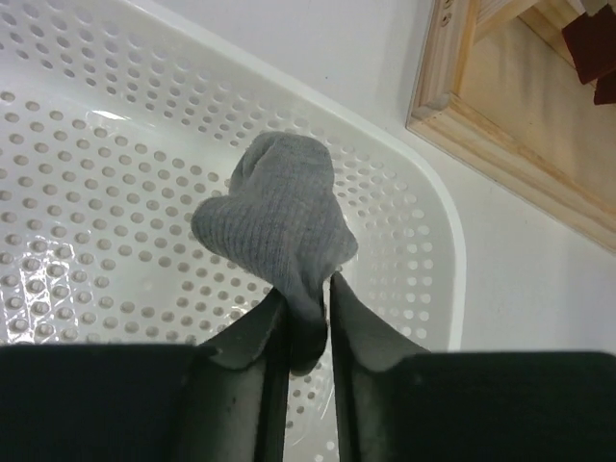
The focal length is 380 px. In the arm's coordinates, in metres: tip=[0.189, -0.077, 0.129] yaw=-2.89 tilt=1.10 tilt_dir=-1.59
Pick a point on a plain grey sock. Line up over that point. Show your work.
Plain grey sock: pixel (279, 225)
Spot straight below the gripper: (226, 285)
Gap right in the image ≈ -0.023 m, ignoring height (the point only appears right of the landing spot because of the viewpoint)
Gap up in the image ≈ 0.016 m
Image right, in the arm's axes = (cos(yaw), sin(yaw)) = (cos(-2.89), sin(-2.89)) = (-0.969, -0.249)
Image up, in the arm's axes = (-sin(yaw), cos(yaw)) = (0.249, -0.969)
Move = gap right × image right + gap up × image up = -0.023 × (-0.969, -0.249) + 0.016 × (0.249, -0.969) = (0.026, -0.010) m
Goal = tip + move = (0.189, -0.077) + (0.026, -0.010) = (0.215, -0.087) m
Distance to move = √(0.026² + (-0.010)²) = 0.028 m
Lined up before moving (within 0.02 m)? 0.028 ≥ 0.02, so no
